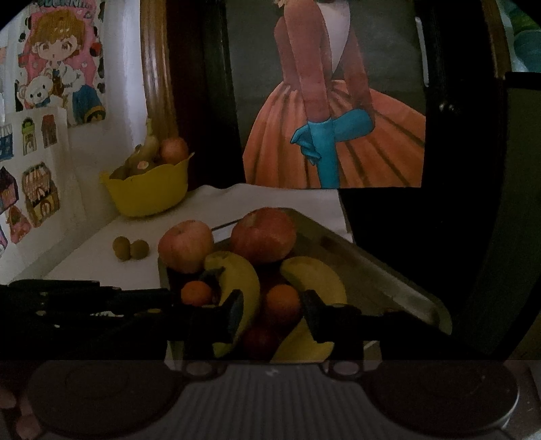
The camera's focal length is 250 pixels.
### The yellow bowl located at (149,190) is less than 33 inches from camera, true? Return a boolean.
True

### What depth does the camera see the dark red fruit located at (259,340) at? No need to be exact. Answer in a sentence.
The depth of the dark red fruit located at (259,340) is 7 inches.

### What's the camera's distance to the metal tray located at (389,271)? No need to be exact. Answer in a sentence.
Seen from the camera, the metal tray located at (389,271) lies at a depth of 9 inches.

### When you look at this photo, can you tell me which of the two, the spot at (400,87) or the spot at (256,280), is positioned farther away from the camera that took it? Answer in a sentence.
In terms of distance to the camera, between the spot at (400,87) and the spot at (256,280) the larger belongs to the spot at (400,87).

